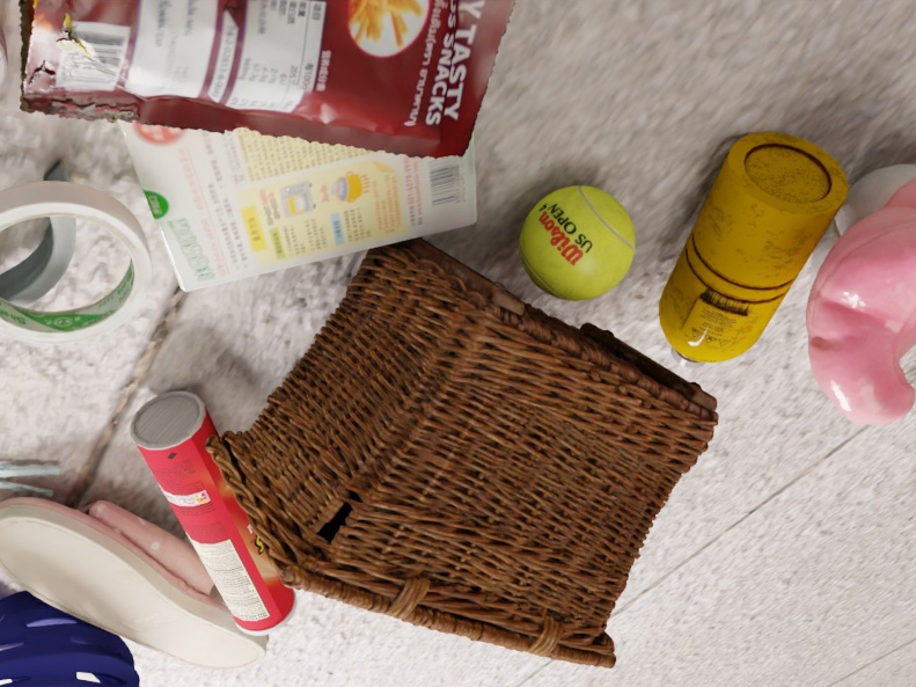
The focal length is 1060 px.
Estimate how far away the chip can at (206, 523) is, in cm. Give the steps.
Edge pixels: (155, 397), (280, 623)
True size across the view ~ 18.1 cm
Size in the image = sqrt((280 - 155)**2 + (623 - 397)**2) = 258 px
Depth = focal length * true size / size in the image = 1060 * 18.1 / 258 = 74.4 cm
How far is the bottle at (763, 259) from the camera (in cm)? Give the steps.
Edge pixels: (808, 141), (678, 354)
True size across the view ~ 15.6 cm
Size in the image = sqrt((808 - 678)**2 + (354 - 141)**2) = 250 px
Depth = focal length * true size / size in the image = 1060 * 15.6 / 250 = 66.1 cm
